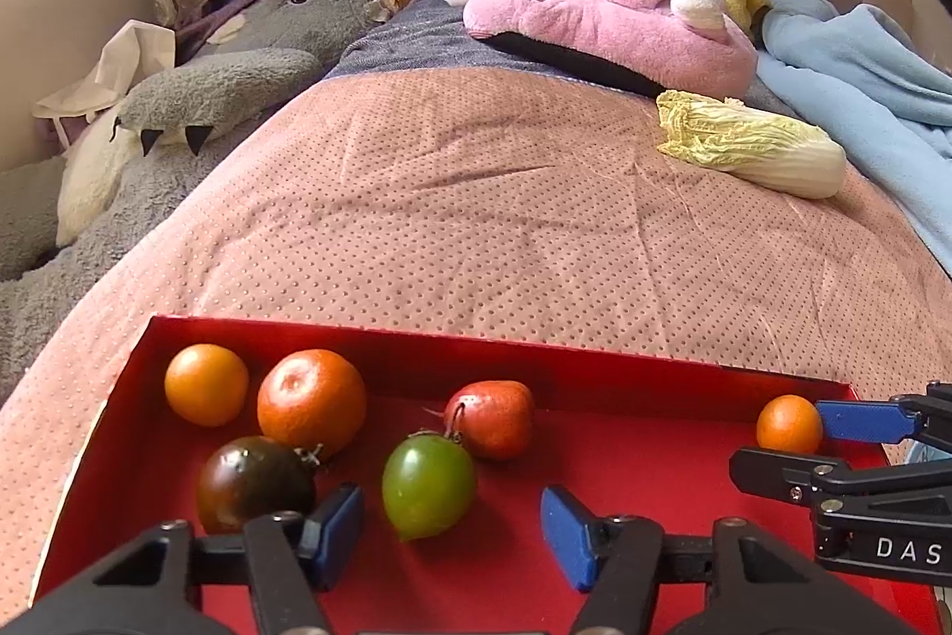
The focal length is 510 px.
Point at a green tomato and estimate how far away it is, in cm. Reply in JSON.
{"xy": [428, 483], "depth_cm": 15.3}
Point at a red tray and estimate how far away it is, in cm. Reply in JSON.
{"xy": [639, 434], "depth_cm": 20.6}
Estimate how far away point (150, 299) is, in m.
0.23
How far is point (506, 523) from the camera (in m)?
0.17
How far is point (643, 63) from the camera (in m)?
0.44
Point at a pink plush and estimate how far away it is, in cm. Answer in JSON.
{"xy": [692, 47], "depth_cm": 41.2}
